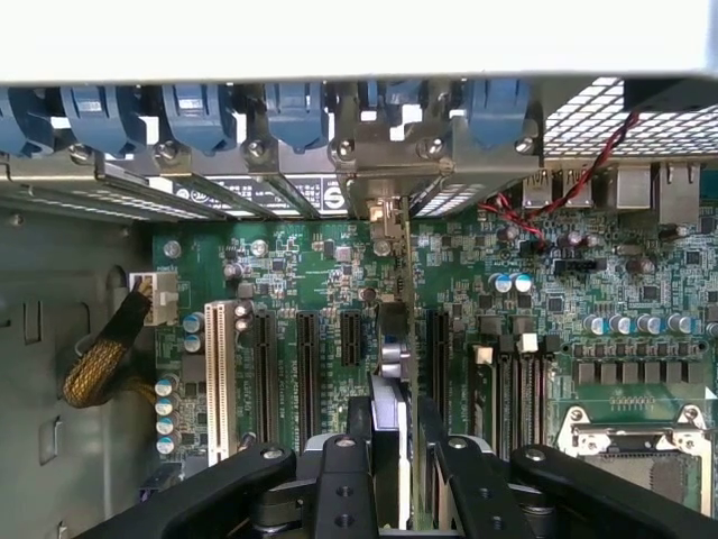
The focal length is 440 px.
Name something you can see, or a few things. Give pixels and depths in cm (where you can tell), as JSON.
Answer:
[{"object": "motherboard", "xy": [628, 281], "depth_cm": 21.0}, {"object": "gpu", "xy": [388, 337]}]

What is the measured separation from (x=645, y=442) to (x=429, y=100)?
204 mm

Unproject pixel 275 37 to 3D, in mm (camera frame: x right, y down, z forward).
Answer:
(-11, -32, 58)

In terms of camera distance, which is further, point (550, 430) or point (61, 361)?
point (550, 430)

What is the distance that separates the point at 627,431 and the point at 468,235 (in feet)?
0.396

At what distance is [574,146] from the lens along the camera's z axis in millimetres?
151

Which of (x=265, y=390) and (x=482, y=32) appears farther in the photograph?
(x=265, y=390)

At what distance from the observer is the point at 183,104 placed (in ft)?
0.281

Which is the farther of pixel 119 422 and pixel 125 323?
pixel 119 422

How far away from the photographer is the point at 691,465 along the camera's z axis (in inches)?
8.29

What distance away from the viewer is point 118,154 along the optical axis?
0.313 feet

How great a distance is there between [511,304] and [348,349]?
80mm

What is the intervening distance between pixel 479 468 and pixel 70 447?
15.1 cm

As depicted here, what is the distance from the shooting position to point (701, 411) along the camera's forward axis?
0.211 metres

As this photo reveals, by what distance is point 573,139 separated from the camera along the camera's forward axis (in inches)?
5.55

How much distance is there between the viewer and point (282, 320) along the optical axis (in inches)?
8.34

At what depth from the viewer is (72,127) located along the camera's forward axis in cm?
9.0

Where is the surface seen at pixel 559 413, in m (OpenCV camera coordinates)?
(0.097, 0.067, 0.211)
